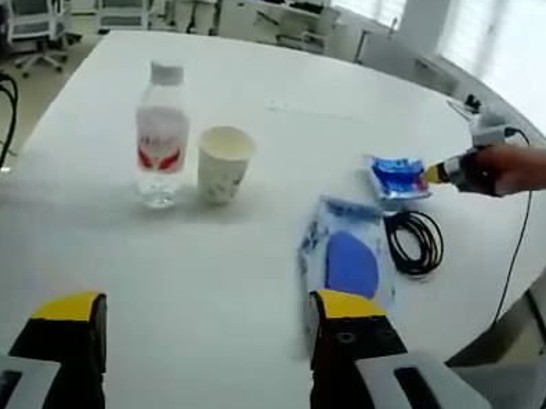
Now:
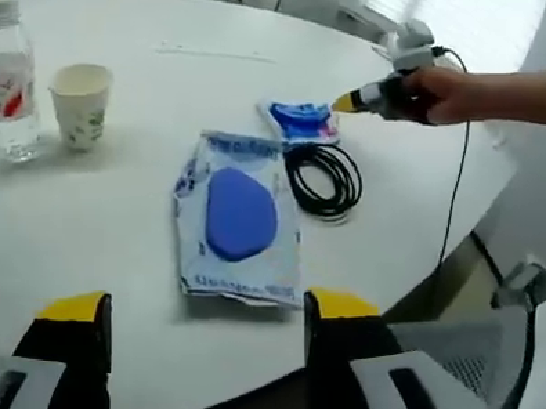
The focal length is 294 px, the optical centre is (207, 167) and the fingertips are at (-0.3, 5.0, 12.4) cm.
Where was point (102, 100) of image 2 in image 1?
[246, 164]
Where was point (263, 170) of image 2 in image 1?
[368, 233]
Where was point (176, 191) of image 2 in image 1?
[302, 249]
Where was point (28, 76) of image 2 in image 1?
[185, 136]
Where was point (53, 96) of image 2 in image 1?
[200, 153]
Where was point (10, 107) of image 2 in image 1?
[166, 161]
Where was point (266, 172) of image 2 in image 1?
[370, 235]
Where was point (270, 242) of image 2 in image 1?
[372, 297]
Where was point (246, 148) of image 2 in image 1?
[356, 213]
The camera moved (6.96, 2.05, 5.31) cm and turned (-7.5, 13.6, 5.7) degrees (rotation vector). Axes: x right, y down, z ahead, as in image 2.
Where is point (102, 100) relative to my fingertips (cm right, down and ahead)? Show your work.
In image 1: (246, 164)
Lens distortion: too large to triangulate
Depth ≈ 28.2 cm
Right of the camera ≈ -10.7 cm
Down from the camera ≈ -6.9 cm
Offset = (right, down, depth) − fingertips = (-10.7, -6.9, 28.2) − (-0.3, 5.0, 12.4) = (-10.4, -11.9, 15.8) cm
Between the fingers? no
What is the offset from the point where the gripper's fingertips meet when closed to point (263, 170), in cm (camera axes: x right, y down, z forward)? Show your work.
In image 1: (368, 233)
Lens distortion: too large to triangulate
Depth ≈ 34.5 cm
Right of the camera = (x − centre x) × depth ÷ focal length = (263 − 207) × 34.5 ÷ 294 = 6.6 cm
Down from the camera = (y − centre y) × depth ÷ focal length = (170 − 167) × 34.5 ÷ 294 = 0.4 cm
Offset = (right, down, depth) − fingertips = (6.6, 0.4, 34.5) − (-0.3, 5.0, 12.4) = (6.9, -4.6, 22.1) cm
Between the fingers? no
